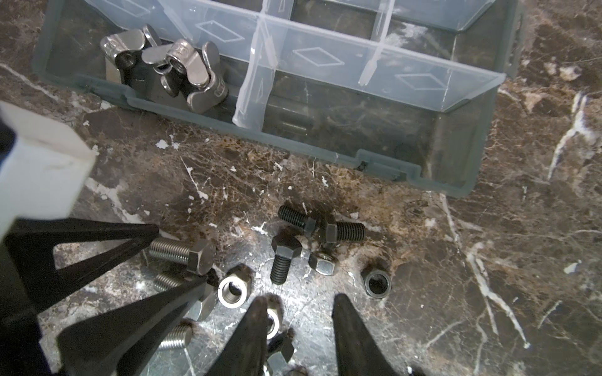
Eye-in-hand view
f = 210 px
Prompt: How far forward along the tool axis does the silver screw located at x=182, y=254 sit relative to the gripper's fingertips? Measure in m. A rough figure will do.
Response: 0.06 m.

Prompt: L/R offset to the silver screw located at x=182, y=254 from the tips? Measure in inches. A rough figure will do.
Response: Left by 4 in.

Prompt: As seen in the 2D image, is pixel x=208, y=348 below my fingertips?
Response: Yes.

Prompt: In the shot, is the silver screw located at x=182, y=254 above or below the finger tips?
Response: Above.

